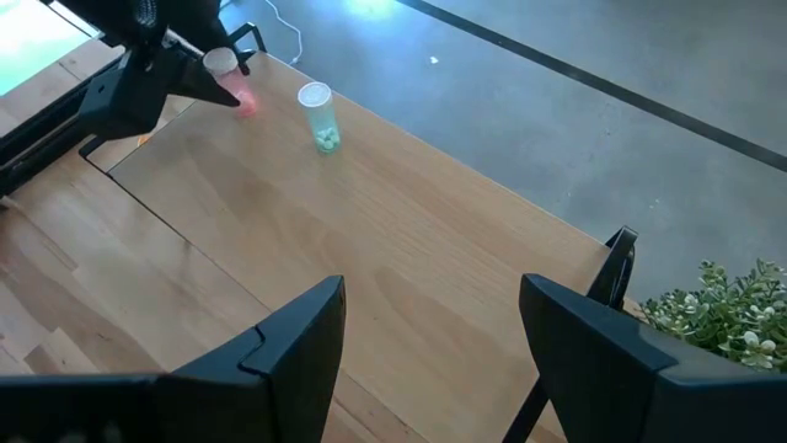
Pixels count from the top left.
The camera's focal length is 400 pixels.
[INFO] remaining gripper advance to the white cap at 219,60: 28 centimeters
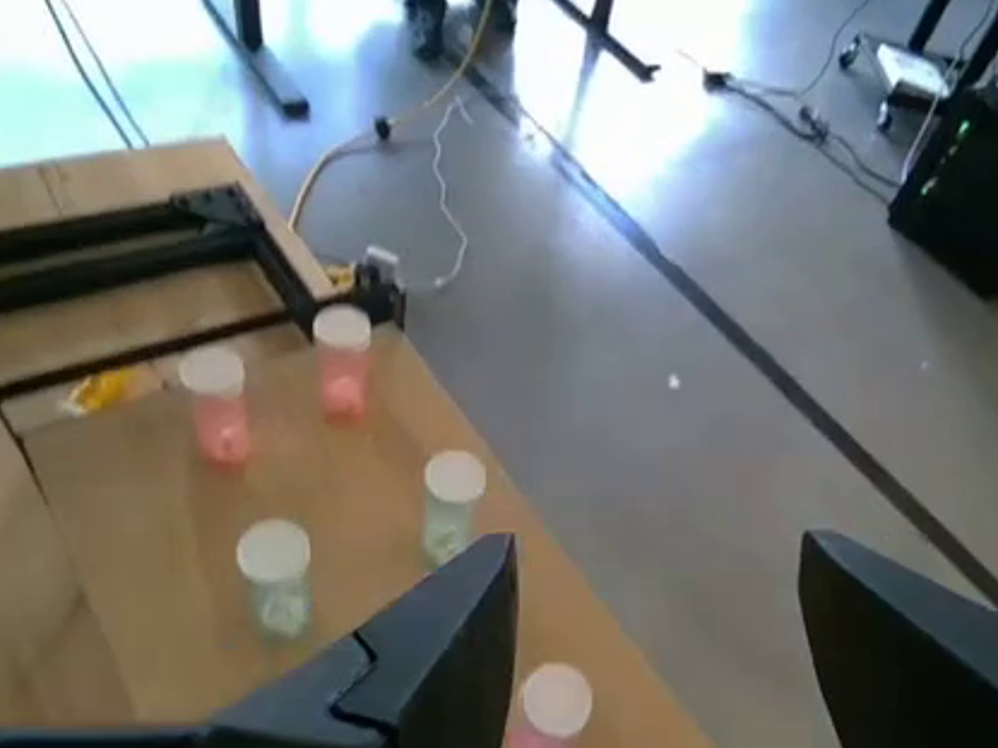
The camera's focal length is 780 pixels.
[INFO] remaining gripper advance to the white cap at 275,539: 17 centimeters
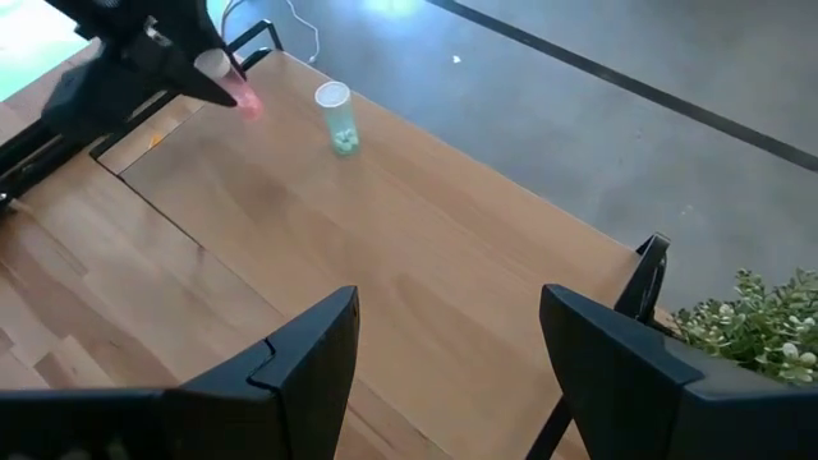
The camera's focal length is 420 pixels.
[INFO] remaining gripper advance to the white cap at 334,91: 24 centimeters
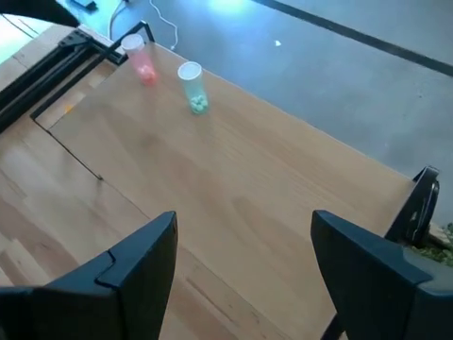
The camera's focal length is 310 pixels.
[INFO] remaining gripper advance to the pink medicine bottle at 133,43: 36 centimeters
